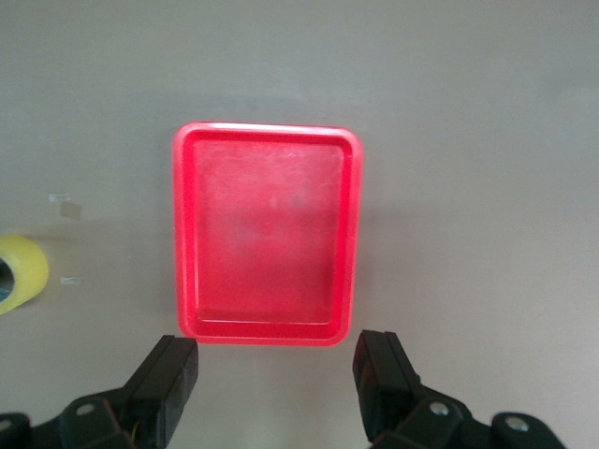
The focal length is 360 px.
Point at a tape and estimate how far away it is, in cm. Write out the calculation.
Pixel: (19, 270)
Endpoints: (24, 237), (24, 302)
Apparent size = 302 - 237 = 65 px
Real size ~ 9.9 cm
Distance from the camera = focal length * real size / apparent size = 360 * 9.9 / 65 = 54.8 cm
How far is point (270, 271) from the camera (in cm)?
57.0
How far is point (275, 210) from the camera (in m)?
0.551
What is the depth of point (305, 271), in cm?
57.0
